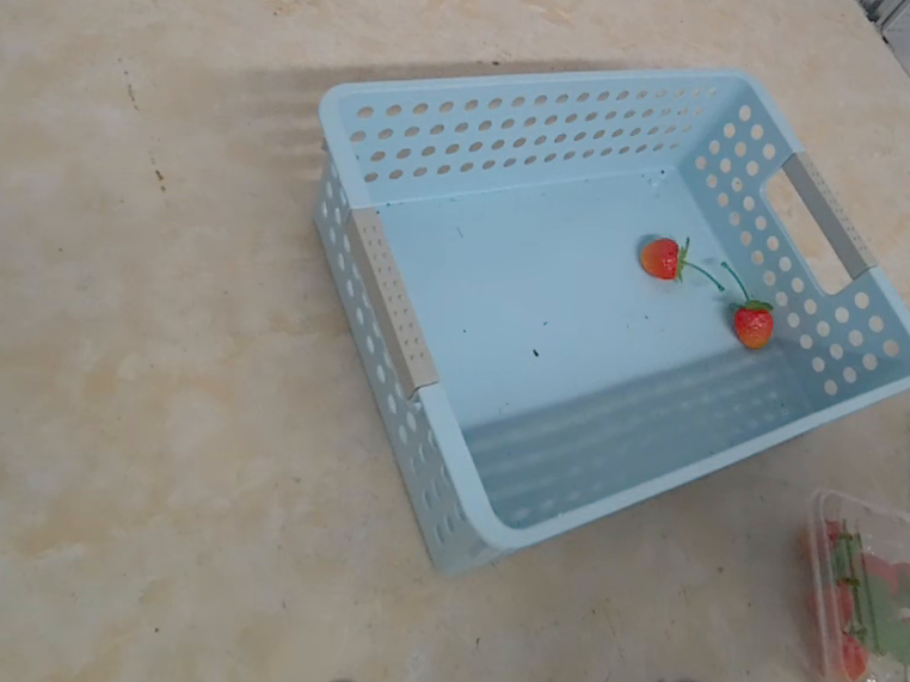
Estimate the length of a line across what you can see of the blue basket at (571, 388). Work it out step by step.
Real size: about 21.6 cm
Edge pixels: (535, 74), (691, 479)
Size in the image = sqrt((691 - 535)^2 + (479 - 74)^2) = 434 px
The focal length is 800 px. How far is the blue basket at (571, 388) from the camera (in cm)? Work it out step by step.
Distance from the camera = focal length * real size / size in the image = 800 * 21.6 / 434 = 39.8 cm
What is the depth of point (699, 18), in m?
0.676
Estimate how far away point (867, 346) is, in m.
0.450
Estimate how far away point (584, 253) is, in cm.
47.8
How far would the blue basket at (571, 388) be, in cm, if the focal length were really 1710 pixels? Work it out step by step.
Distance from the camera = focal length * real size / size in the image = 1710 * 21.6 / 434 = 85.1 cm
